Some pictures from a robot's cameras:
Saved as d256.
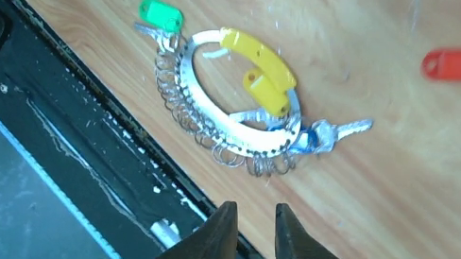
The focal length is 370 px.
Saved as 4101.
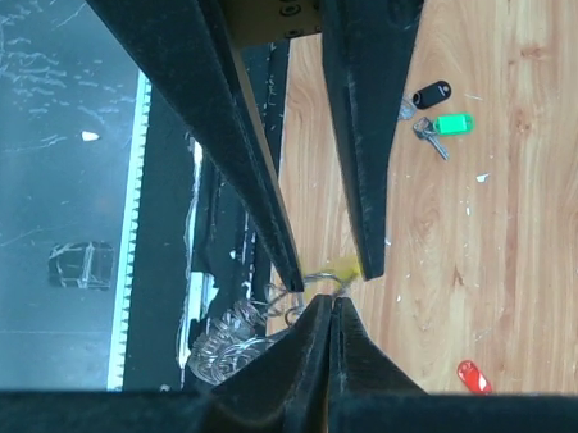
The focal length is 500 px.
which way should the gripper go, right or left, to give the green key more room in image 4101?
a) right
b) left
b
